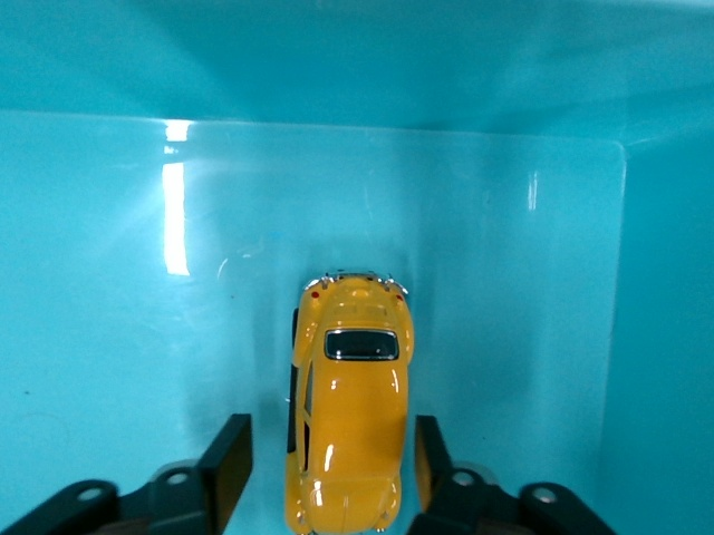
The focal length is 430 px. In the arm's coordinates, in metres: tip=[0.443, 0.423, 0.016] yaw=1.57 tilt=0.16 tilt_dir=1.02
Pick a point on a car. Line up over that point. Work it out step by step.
Car: pixel (349, 412)
Spot straight below the gripper: (333, 435)
Gap right in the picture ≈ 0.005 m
Gap up in the picture ≈ 0.019 m
Picture right, in the arm's axes = (cos(yaw), sin(yaw)) = (cos(1.57), sin(1.57)) = (0.001, 1.000)
Picture up, in the arm's axes = (-sin(yaw), cos(yaw)) = (-1.000, 0.001)
Move = gap right × picture right + gap up × picture up = 0.005 × (0.001, 1.000) + 0.019 × (-1.000, 0.001) = (-0.019, 0.005) m
Target = tip + move = (0.443, 0.423) + (-0.019, 0.005) = (0.424, 0.428) m
Length of the move = √((-0.019)² + 0.005²) = 0.01965 m
Lined up already (within 0.02 m)? 0.01965 < 0.02, so yes
